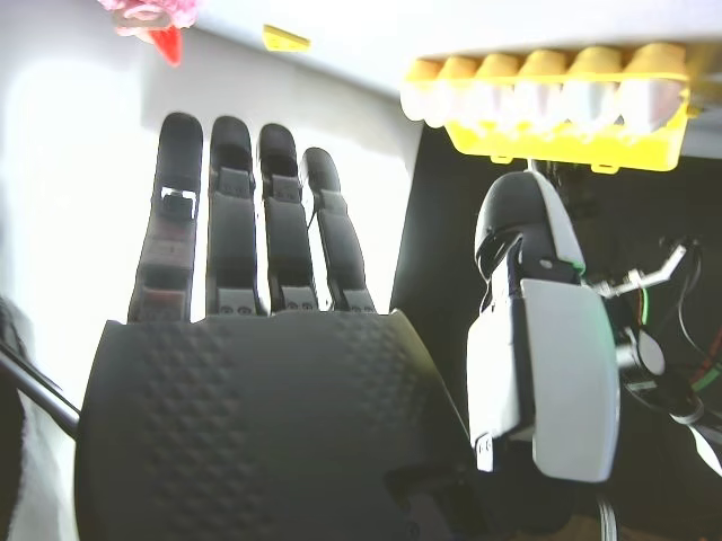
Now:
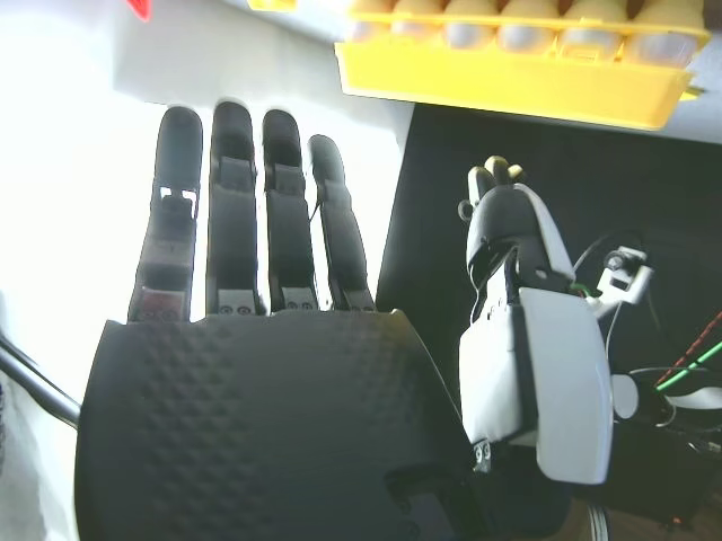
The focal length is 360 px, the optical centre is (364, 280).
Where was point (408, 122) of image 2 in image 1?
[416, 151]
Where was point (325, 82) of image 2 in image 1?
[335, 114]
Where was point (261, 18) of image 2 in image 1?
[276, 57]
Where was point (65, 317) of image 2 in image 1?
[89, 339]
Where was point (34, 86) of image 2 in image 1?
[69, 123]
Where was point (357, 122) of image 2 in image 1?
[366, 150]
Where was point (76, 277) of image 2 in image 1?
[100, 301]
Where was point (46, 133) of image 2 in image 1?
[78, 165]
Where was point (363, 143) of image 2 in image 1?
[373, 170]
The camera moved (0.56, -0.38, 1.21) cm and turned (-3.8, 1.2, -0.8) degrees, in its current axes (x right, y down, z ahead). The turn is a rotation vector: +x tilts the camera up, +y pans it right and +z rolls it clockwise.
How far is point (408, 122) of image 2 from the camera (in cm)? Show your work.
In image 1: (416, 151)
Lens distortion: small
Without the rotation = (416, 151) rotated by (3.8, -1.2, 0.8) degrees = (412, 124)
Parallax in x = 412 - 408 = 4 px, too small to triangulate
Estimated depth: about 60.4 cm
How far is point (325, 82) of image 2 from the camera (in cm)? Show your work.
In image 1: (335, 114)
Lens distortion: small
Without the rotation = (335, 114) rotated by (3.8, -1.2, 0.8) degrees = (329, 83)
Parallax in x = 329 - 325 = 4 px, too small to triangulate
Estimated depth: about 50.9 cm
